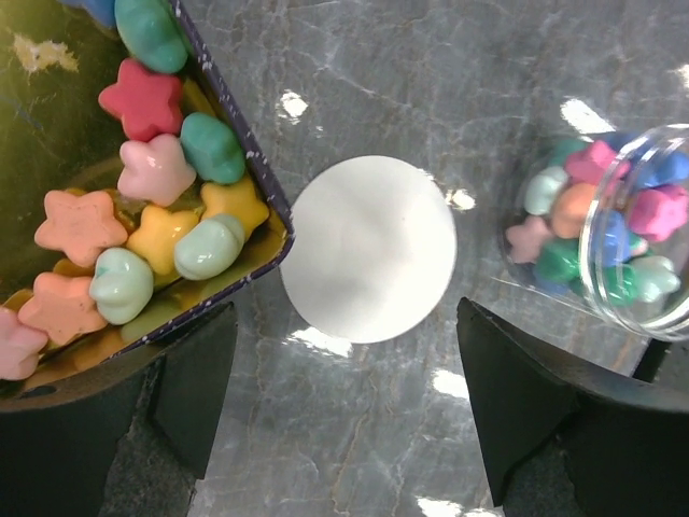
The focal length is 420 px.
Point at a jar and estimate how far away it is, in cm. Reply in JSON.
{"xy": [594, 239], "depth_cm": 16.4}
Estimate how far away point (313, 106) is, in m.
0.161
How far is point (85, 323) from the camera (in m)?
0.125
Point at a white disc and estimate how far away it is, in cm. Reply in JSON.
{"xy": [367, 268], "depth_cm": 18.2}
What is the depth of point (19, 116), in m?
0.128
